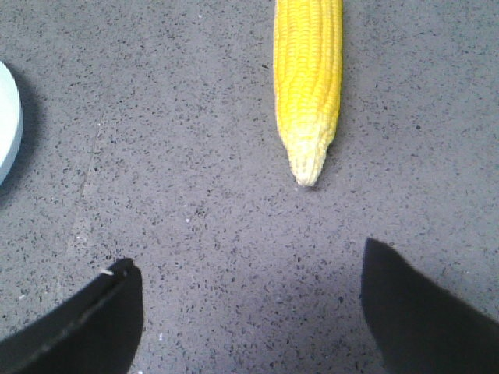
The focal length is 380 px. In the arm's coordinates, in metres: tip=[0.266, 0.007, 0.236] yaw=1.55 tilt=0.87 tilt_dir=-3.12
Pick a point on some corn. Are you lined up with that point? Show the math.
Corn: at (307, 27)
Spot straight below the gripper: (268, 336)
Offset right in the picture ~ 0.036 m
Offset up in the picture ~ 0.196 m
Picture right, in the arm's axes = (cos(yaw), sin(yaw)) = (cos(1.55), sin(1.55)) = (0.021, 1.000)
Picture up, in the arm's axes = (-sin(yaw), cos(yaw)) = (-1.000, 0.021)
Move = offset right * picture right + offset up * picture up = 0.036 * (0.021, 1.000) + 0.196 * (-1.000, 0.021) = (-0.195, 0.040) m
Goal = tip + move = (0.266, 0.007) + (-0.195, 0.040) = (0.071, 0.047) m
Distance to move = sqrt((-0.195)**2 + 0.040**2) = 0.199 m
Lined up (within 0.02 m)? 0.199 >= 0.02, so no
